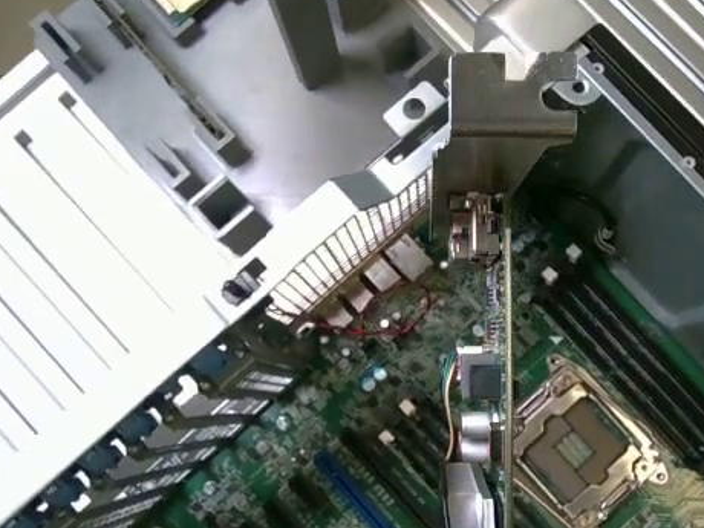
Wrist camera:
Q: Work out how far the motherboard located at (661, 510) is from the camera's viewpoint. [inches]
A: around 14.1 inches
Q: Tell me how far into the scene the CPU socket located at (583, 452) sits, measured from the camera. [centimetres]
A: around 36.1 centimetres
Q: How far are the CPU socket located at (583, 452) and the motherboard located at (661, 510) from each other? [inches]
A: around 2.3 inches
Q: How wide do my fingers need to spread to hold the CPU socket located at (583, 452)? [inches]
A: around 3.2 inches
